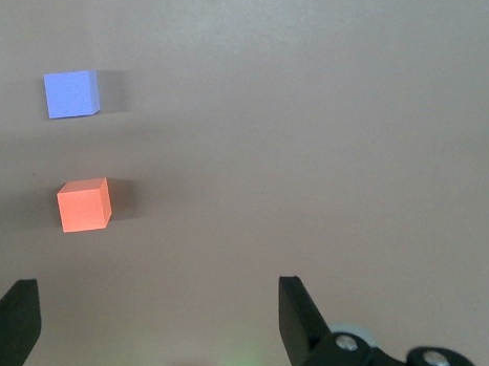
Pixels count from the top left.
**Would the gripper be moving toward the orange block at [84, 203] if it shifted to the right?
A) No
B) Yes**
A

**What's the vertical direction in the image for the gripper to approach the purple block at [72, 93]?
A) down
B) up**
B

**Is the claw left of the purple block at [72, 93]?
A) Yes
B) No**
B

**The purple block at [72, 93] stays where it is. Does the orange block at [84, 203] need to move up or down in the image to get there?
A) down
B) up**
B

